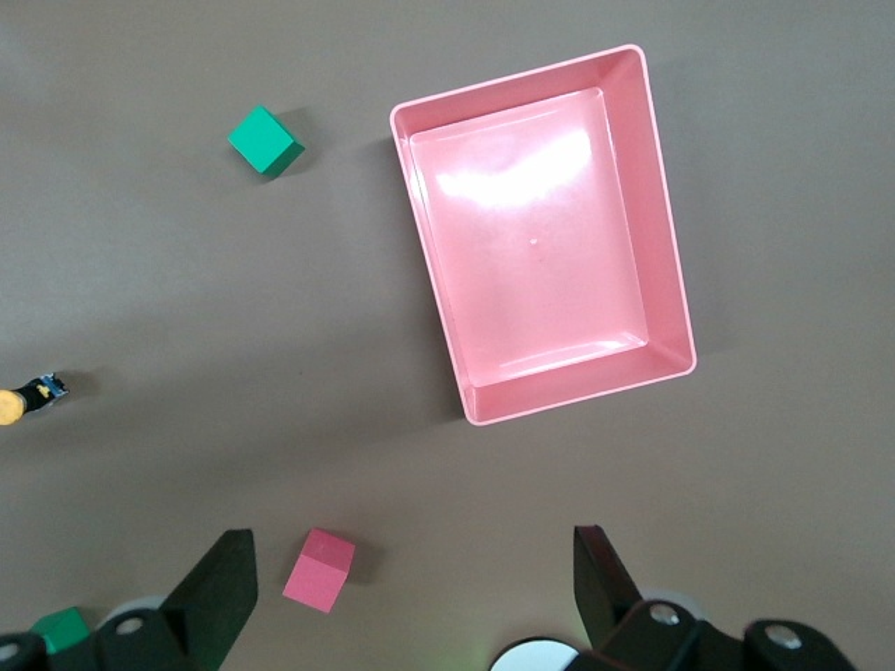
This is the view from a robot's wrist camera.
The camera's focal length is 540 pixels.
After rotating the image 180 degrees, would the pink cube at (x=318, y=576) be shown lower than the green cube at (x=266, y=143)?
No
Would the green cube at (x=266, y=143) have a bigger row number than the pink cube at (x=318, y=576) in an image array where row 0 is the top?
No
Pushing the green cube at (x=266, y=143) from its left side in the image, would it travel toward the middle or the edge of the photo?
The middle
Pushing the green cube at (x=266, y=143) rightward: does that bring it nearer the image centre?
Yes
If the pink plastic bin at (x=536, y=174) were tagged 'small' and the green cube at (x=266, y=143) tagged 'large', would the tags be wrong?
Yes
